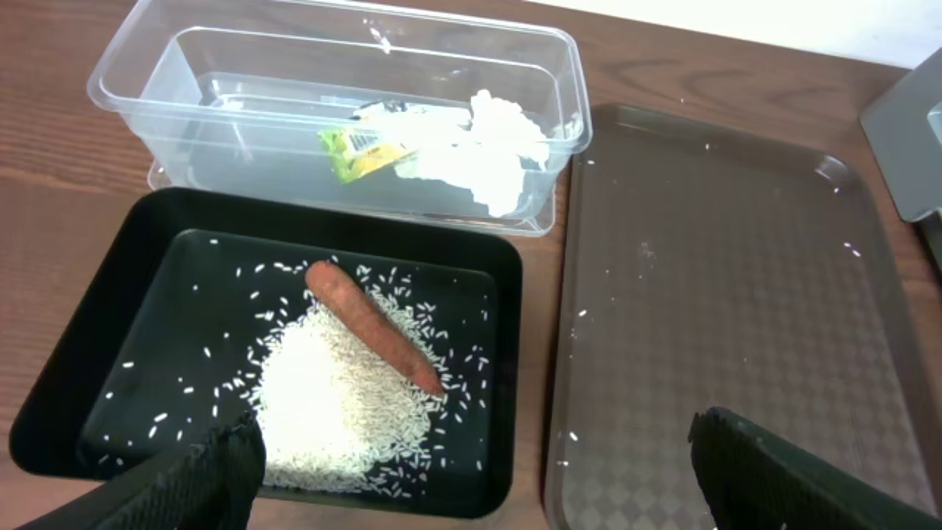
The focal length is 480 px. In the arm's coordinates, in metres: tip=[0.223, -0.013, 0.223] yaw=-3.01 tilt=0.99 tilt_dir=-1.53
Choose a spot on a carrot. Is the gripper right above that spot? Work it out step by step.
Carrot: pixel (331, 286)
Spot straight below the gripper: (413, 505)
Error right in the picture: about -0.066 m
Error up in the picture: about 0.130 m
Picture right, in the arm's axes = (cos(yaw), sin(yaw)) = (cos(-3.01), sin(-3.01)) = (-0.991, -0.131)
Picture up, in the arm's axes = (-sin(yaw), cos(yaw)) = (0.131, -0.991)
Move = error right * picture right + error up * picture up = -0.066 * (-0.991, -0.131) + 0.130 * (0.131, -0.991) = (0.082, -0.120) m
Target = tip + move = (0.223, -0.013) + (0.082, -0.120) = (0.305, -0.133) m
Length of the move = sqrt(0.082^2 + (-0.120)^2) = 0.145 m
Lined up (within 0.02 m)? 0.145 >= 0.02, so no
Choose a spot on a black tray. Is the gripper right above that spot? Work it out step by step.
Black tray: pixel (165, 302)
Spot straight below the gripper: (413, 505)
Error right in the picture: about -0.182 m
Error up in the picture: about 0.122 m
Picture right, in the arm's axes = (cos(yaw), sin(yaw)) = (cos(-3.01), sin(-3.01)) = (-0.991, -0.131)
Picture up, in the arm's axes = (-sin(yaw), cos(yaw)) = (0.131, -0.991)
Move = error right * picture right + error up * picture up = -0.182 * (-0.991, -0.131) + 0.122 * (0.131, -0.991) = (0.196, -0.097) m
Target = tip + move = (0.223, -0.013) + (0.196, -0.097) = (0.419, -0.110) m
Length of the move = sqrt(0.196^2 + (-0.097)^2) = 0.219 m
Lined up (within 0.02 m)? 0.219 >= 0.02, so no
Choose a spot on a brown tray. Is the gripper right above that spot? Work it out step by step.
Brown tray: pixel (733, 309)
Spot straight below the gripper: (413, 505)
Error right in the picture: about 0.251 m
Error up in the picture: about 0.149 m
Picture right, in the arm's axes = (cos(yaw), sin(yaw)) = (cos(-3.01), sin(-3.01)) = (-0.991, -0.131)
Picture up, in the arm's axes = (-sin(yaw), cos(yaw)) = (0.131, -0.991)
Move = error right * picture right + error up * picture up = 0.251 * (-0.991, -0.131) + 0.149 * (0.131, -0.991) = (-0.229, -0.181) m
Target = tip + move = (0.223, -0.013) + (-0.229, -0.181) = (-0.006, -0.194) m
Length of the move = sqrt((-0.229)^2 + (-0.181)^2) = 0.292 m
Lined up (within 0.02 m)? 0.292 >= 0.02, so no
